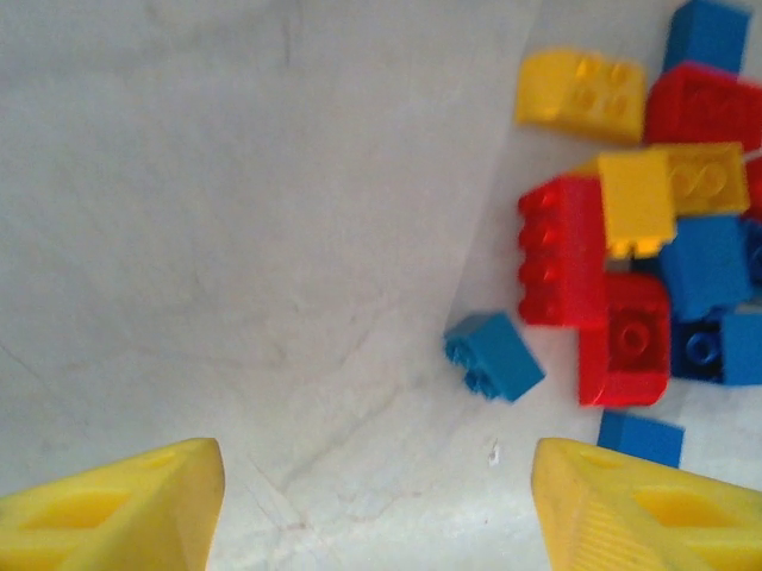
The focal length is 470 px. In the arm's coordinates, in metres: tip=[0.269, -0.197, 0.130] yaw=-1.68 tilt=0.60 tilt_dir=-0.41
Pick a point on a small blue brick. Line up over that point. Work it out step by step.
Small blue brick: pixel (493, 355)
Going straight down, the gripper lands at: (324, 399)
Error right in the image ≈ 0.062 m
Error up in the image ≈ 0.020 m
Image right, in the arm's axes = (cos(yaw), sin(yaw)) = (cos(-1.68), sin(-1.68)) = (-0.109, -0.994)
Image up, in the arm's axes = (-sin(yaw), cos(yaw)) = (0.994, -0.109)
Move = error right · image right + error up · image up = 0.062 · (-0.109, -0.994) + 0.020 · (0.994, -0.109) = (0.013, -0.064) m
Goal = tip + move = (0.269, -0.197) + (0.013, -0.064) = (0.282, -0.261) m
Length of the move = √(0.013² + (-0.064)²) = 0.065 m
Already lined up (within 0.02 m)? 0.065 ≥ 0.02, so no
